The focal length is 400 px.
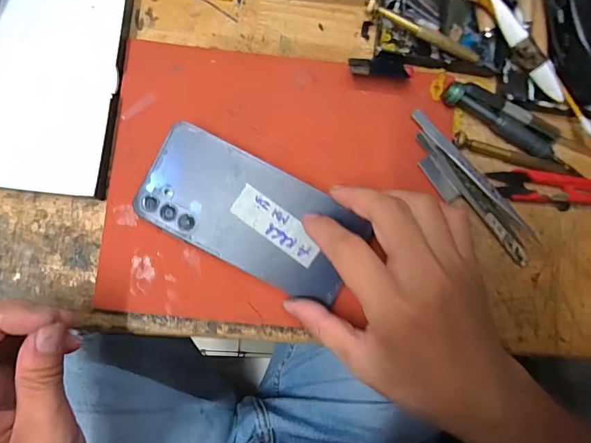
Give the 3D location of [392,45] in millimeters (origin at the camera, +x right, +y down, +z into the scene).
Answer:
(74, -137, 314)

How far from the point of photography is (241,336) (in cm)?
28.9

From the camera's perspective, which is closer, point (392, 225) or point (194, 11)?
point (392, 225)

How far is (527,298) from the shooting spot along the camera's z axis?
31.3 cm

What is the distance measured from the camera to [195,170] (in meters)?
0.277

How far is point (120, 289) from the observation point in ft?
0.910

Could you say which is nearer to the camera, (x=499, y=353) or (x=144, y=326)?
(x=499, y=353)

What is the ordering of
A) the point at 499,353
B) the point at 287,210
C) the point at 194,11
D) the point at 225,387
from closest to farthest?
the point at 499,353 < the point at 287,210 < the point at 194,11 < the point at 225,387

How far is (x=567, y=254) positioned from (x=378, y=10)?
0.771 feet

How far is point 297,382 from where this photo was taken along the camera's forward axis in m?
0.450

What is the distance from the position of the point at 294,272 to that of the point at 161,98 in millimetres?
163

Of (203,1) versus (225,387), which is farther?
(225,387)

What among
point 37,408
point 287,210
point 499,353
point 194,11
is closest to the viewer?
point 37,408

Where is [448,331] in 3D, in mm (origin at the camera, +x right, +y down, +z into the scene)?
(80, 59, 214)

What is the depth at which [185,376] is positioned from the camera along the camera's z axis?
0.441m

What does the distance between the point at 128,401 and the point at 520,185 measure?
37.6 cm

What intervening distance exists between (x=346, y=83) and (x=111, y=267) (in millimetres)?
223

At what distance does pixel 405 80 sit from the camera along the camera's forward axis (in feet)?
1.026

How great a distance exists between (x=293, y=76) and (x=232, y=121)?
0.191 ft

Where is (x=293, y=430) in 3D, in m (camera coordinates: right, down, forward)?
(-0.003, 0.223, 0.417)

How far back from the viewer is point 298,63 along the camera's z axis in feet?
1.004

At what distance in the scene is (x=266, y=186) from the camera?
0.277m

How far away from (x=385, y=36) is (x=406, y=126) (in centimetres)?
7.2
